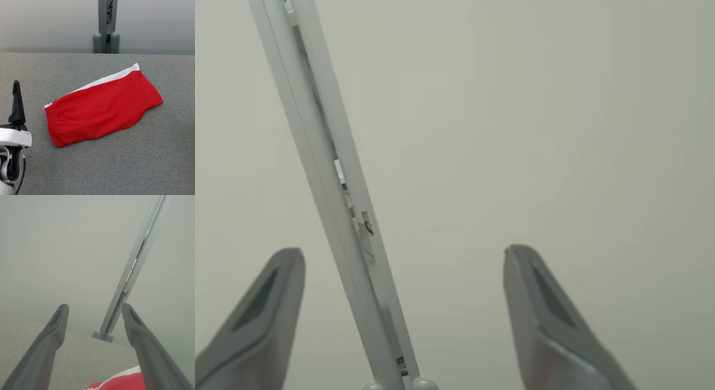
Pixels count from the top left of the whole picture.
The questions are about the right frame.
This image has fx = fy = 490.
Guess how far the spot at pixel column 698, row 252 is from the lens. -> About 54.7 cm
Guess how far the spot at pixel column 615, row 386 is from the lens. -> About 7.6 cm
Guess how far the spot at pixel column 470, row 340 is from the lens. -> About 65.5 cm
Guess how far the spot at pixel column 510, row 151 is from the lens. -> About 55.0 cm
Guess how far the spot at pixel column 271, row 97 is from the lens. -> About 58.1 cm
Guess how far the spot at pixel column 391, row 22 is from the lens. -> About 52.7 cm
